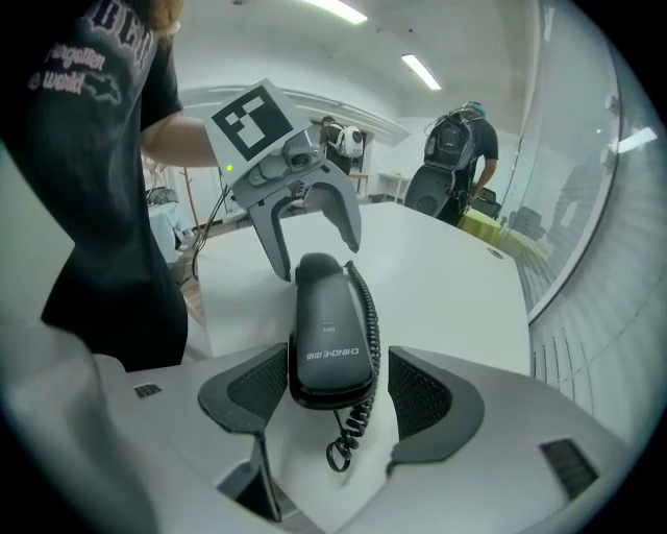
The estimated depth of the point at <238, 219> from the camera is 234.9 centimeters.
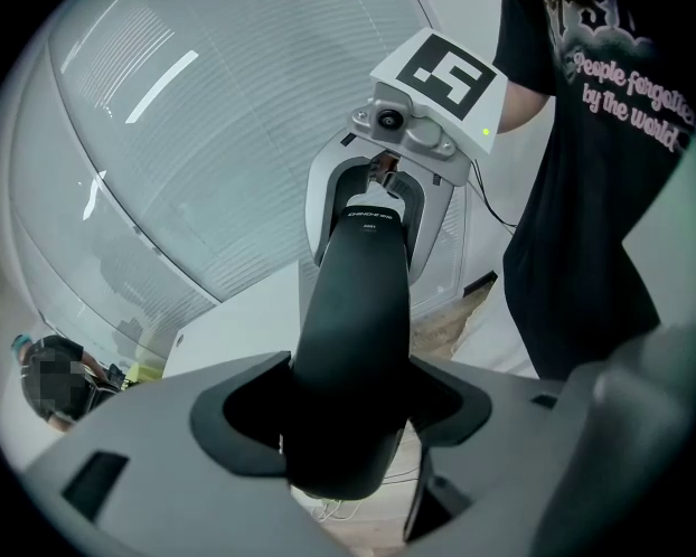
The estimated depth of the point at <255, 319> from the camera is 44.9 centimeters.
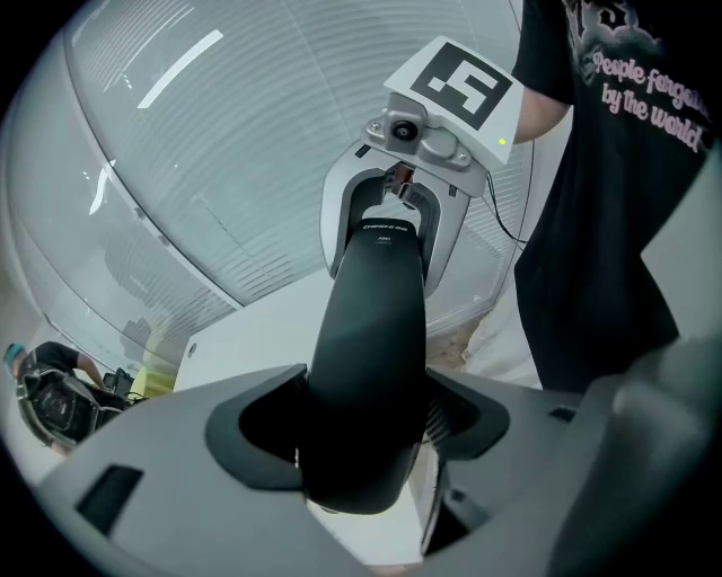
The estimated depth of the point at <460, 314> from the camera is 82.1 centimeters.
